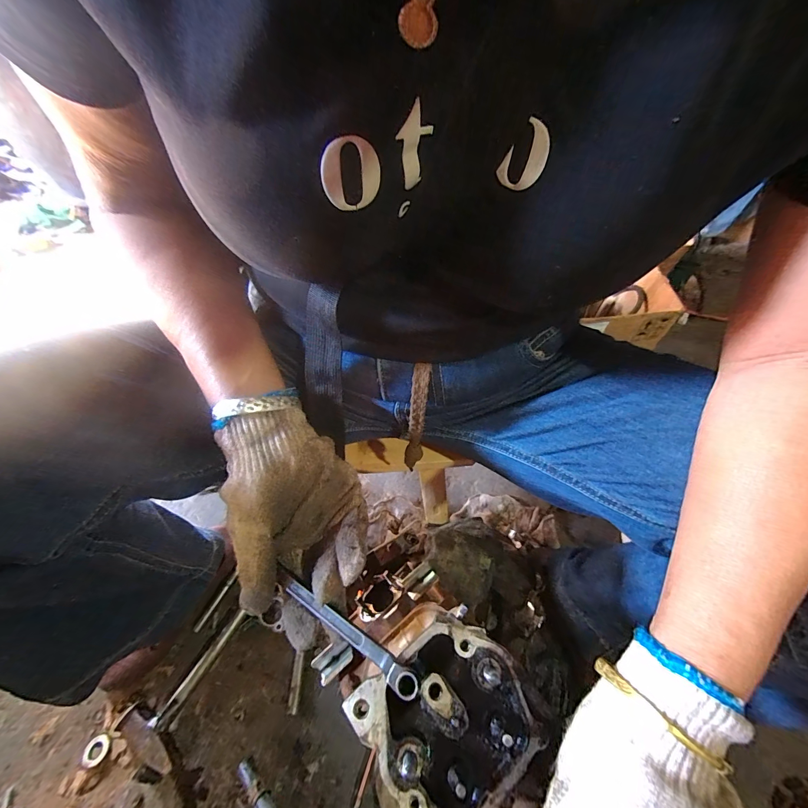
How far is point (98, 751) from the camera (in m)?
0.44
